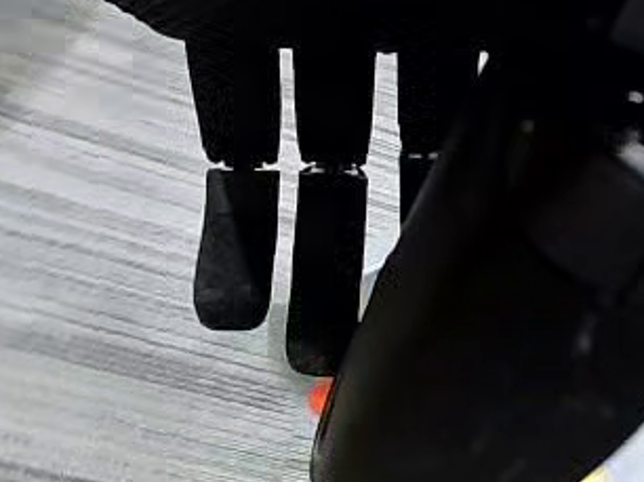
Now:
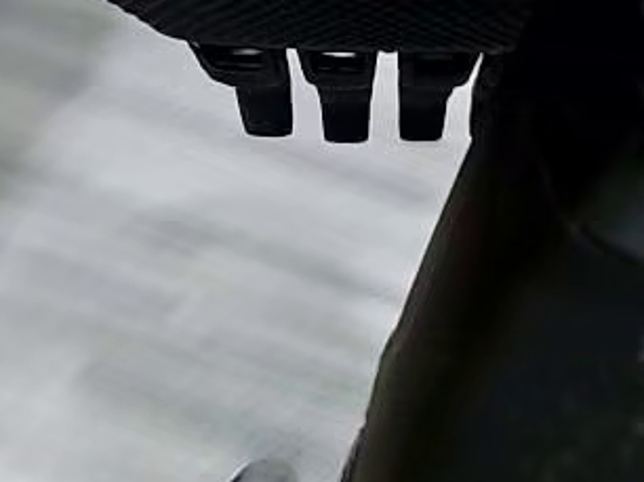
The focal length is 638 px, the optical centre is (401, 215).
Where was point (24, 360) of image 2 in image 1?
out of view
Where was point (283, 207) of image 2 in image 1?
[119, 422]
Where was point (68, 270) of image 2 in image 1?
out of view
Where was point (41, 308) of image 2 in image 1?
out of view
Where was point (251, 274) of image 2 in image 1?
out of view
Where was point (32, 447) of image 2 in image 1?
out of view
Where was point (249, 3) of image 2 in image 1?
on the gripper
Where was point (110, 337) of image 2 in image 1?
out of view
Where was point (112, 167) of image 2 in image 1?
out of view
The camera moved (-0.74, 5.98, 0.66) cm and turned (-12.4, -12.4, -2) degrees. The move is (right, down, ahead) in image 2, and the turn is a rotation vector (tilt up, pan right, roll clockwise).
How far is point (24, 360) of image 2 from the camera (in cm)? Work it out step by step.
Same point in image 1: out of view, so can't triangulate
Depth by eye ≈ 61.3 cm
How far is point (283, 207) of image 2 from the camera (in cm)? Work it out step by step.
Same point in image 1: (119, 422)
Lens distortion: small
Without the rotation = (119, 422) rotated by (12.4, 12.4, 2) degrees = (276, 262)
Parallax in y = 262 - 207 = 55 px
Pixels from centre = 262 - 215 = 47 px
Depth = (focal length · move down - pixels from centre · move ahead) / parallax = (638 · 5.98 - 47 · 0.66) / 55 = (3815.24 - 31.02) / 55 = 3784.22 / 55 = 68.8 cm
